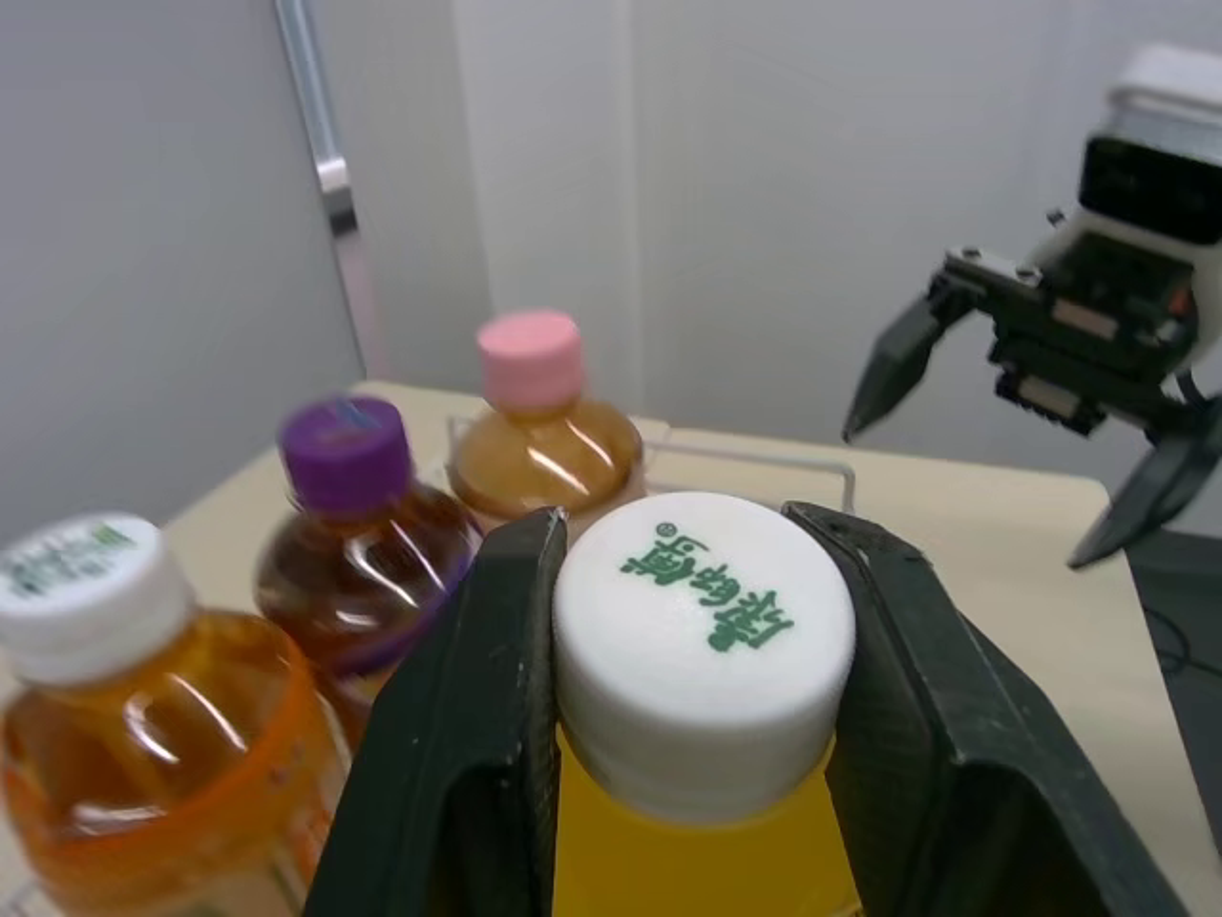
1. With x increasing to the right across the image, is the x-coordinate of the brown bottle located at 363,568 greater than that of the white cap located at 707,629?
no
2. If a plate must go to the right of both the brown bottle located at 363,568 and the white cap located at 707,629 in the image, which one must it go beside, the white cap located at 707,629 or the brown bottle located at 363,568?
the white cap
3. Suppose I mirror this picture across its horizontal axis. Would the orange bottle located at 176,765 then appear on the left or right?
left
4. Printing this photo line by line beginning at the top, would the brown bottle located at 363,568 start printing earlier than the orange bottle located at 176,765?
yes
